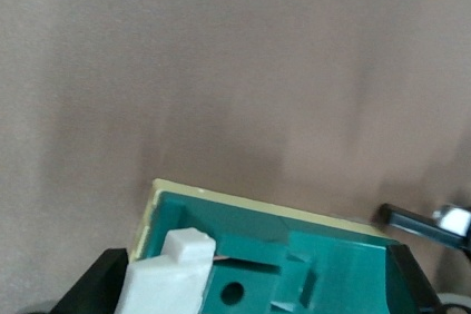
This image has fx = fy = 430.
The distance between the lens and the toggle at (165, 304) is 5.1 inches.
I need to move sideways to line up with the toggle at (165, 304), and the move is 1.0 inches to the left.
